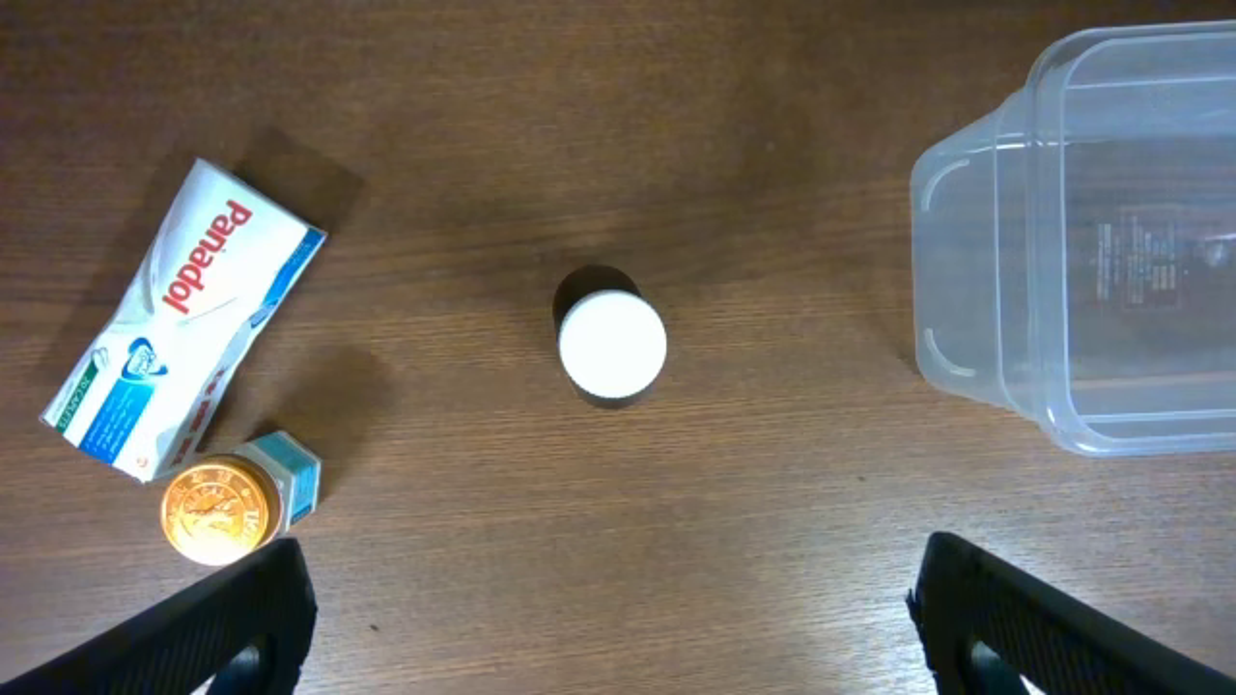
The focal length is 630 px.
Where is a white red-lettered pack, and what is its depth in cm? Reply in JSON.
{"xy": [228, 253], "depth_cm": 24.4}
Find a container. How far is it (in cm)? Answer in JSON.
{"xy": [1134, 305], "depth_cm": 29.8}
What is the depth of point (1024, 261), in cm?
20.1
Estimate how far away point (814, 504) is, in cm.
29.3
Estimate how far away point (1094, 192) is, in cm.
29.5
